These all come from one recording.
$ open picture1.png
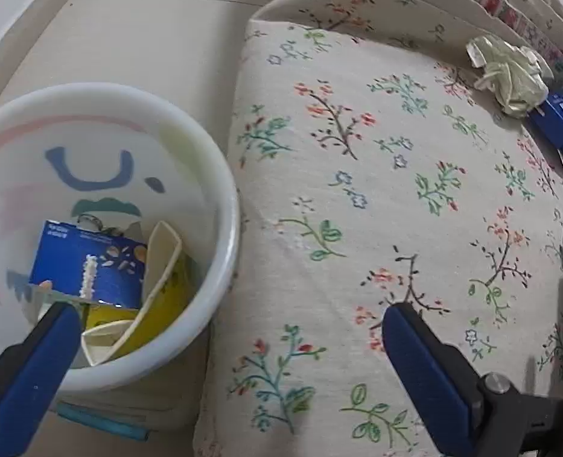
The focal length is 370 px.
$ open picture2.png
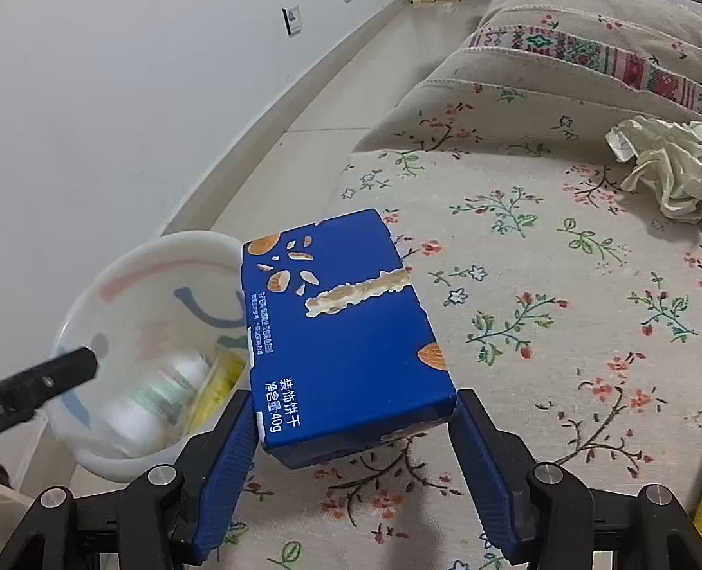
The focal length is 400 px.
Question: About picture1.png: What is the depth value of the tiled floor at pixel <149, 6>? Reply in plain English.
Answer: Approximately 0.738 meters.

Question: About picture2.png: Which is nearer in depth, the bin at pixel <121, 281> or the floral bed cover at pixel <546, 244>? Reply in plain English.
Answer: The floral bed cover sits closer.

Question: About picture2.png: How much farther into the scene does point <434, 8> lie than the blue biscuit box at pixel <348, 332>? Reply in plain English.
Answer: Just about 1.724 meters.

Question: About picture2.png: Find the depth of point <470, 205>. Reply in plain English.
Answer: Roughly 0.226 meters from the viewpoint.

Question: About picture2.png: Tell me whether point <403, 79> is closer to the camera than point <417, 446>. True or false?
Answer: false

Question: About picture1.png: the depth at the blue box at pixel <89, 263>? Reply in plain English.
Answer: I'd estimate 0.266 meters.

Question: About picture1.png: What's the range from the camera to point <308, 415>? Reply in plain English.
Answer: 0.141 meters.

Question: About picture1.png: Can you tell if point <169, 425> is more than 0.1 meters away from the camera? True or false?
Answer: true

